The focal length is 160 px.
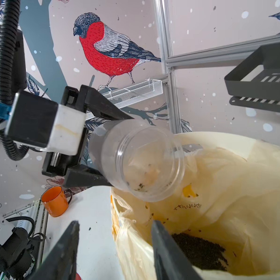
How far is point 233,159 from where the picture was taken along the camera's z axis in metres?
0.34

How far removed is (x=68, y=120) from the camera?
10.1 cm

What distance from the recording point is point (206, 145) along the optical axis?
0.37m

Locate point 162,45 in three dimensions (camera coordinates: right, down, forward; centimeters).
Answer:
(9.4, -39.5, 72.5)

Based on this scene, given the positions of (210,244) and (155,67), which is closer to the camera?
(210,244)

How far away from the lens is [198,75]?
66.8 centimetres

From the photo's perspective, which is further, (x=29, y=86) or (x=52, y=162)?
(x=29, y=86)

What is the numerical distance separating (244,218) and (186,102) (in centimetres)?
52.1

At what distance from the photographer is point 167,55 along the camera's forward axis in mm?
738

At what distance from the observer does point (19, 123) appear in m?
0.09

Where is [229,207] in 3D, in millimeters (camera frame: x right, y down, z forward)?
(177, 129, 358)

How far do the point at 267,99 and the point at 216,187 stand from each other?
18.1 centimetres

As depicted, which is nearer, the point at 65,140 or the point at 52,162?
the point at 65,140

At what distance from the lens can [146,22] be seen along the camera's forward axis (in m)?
0.68

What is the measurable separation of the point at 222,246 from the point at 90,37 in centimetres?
77.0

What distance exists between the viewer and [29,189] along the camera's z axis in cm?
67.8

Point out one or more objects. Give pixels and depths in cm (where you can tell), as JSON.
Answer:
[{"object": "tea leaves", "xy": [199, 250], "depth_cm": 43.9}, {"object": "yellowish liner", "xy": [252, 181], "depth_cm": 30.8}, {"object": "uncapped jar", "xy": [138, 160]}]

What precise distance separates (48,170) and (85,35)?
2.005 feet
